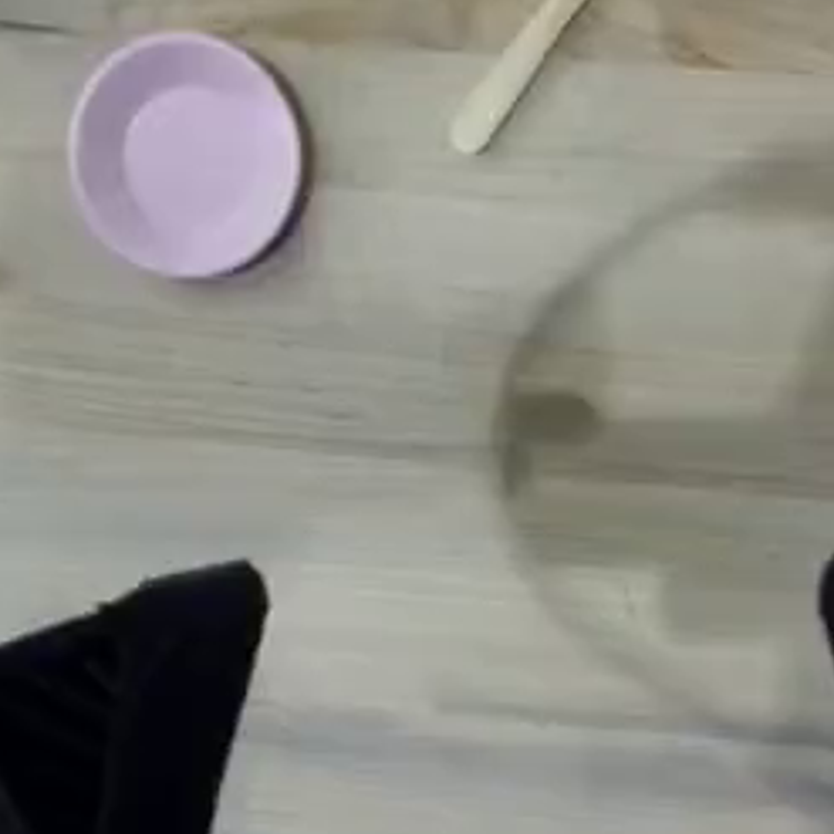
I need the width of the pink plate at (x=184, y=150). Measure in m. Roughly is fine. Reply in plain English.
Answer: The width across the pink plate at (x=184, y=150) works out to 0.08 m.
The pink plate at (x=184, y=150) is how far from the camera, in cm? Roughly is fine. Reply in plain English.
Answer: In camera coordinates, the pink plate at (x=184, y=150) has a depth of 41 cm.
